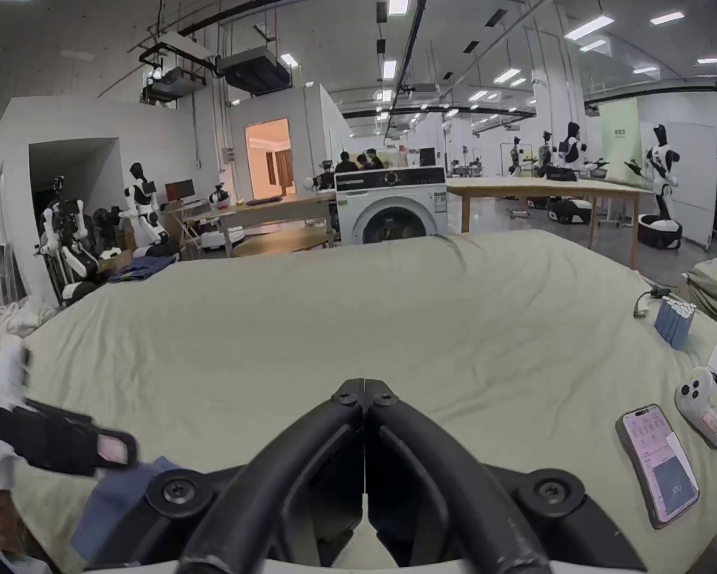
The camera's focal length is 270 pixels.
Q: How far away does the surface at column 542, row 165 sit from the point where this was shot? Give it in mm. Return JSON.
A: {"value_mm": 4053}
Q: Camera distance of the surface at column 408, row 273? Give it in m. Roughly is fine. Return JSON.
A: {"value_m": 0.69}
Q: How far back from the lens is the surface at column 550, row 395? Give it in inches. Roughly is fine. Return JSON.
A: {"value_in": 11}
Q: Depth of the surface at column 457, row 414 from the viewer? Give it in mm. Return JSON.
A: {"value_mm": 282}
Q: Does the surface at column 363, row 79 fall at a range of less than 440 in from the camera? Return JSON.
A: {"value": true}
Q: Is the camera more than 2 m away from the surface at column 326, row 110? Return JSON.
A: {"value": true}
